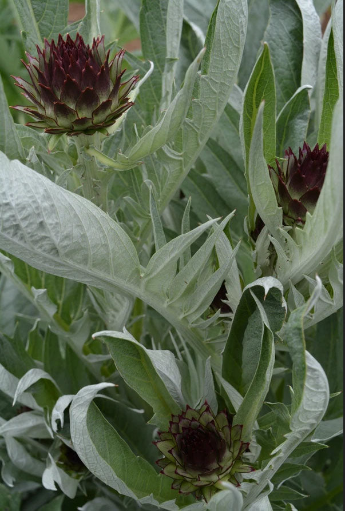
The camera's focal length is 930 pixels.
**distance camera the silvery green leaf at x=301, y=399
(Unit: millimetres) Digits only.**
595

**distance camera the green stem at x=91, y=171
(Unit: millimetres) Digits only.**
716

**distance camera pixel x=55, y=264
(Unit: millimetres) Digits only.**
650

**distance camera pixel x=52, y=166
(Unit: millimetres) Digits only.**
774

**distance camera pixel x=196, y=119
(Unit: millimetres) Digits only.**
710

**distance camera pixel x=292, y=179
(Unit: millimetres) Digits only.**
687

